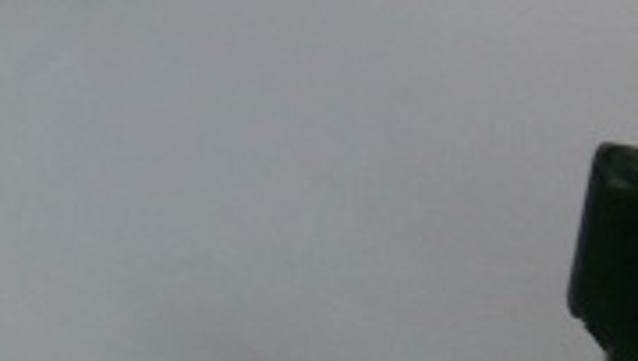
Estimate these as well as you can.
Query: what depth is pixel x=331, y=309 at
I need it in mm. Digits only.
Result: 207
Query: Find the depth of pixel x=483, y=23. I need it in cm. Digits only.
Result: 29.0
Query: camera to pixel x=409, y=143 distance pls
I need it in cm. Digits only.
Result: 24.8
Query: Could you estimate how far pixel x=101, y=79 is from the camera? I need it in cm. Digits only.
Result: 27.0
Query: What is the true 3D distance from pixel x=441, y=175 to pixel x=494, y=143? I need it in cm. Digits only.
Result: 2.1
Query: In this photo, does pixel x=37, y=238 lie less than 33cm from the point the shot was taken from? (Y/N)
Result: Y
